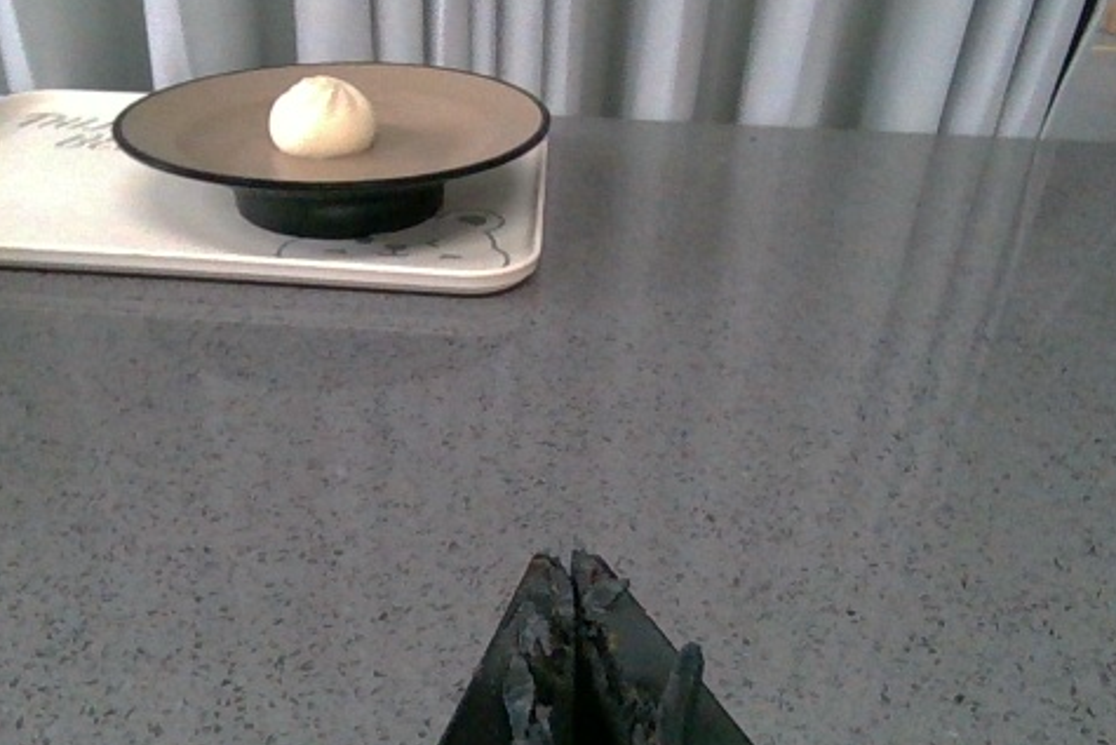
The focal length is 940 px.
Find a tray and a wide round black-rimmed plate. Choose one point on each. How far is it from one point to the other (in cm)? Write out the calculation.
Tray: pixel (22, 182), depth ≈ 54.8 cm
Wide round black-rimmed plate: pixel (449, 123), depth ≈ 54.3 cm
Gap across the image ≈ 25.4 cm
Depth gap = 54.8 − 54.3 = 0.5 cm
Distance = √(gap across the image² + depth gap²) = √(25.4² + 0.5²) = 25.4 cm
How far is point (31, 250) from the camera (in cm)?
44.1
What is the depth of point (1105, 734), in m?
0.227
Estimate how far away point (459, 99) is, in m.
0.559
